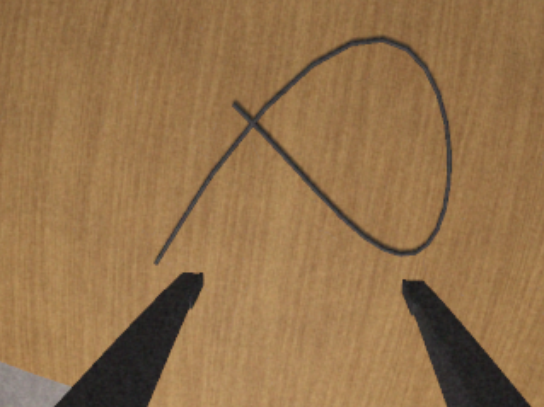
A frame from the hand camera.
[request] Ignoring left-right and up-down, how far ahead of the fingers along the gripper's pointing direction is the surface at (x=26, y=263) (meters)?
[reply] ~0.218 m
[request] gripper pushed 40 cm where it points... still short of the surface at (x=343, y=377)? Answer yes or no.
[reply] no
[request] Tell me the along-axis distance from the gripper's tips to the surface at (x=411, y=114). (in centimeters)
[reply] ~22.8 cm
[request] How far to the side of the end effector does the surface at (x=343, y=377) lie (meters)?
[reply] right 0.032 m
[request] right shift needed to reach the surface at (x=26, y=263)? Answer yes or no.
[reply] no
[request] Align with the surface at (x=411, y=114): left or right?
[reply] right
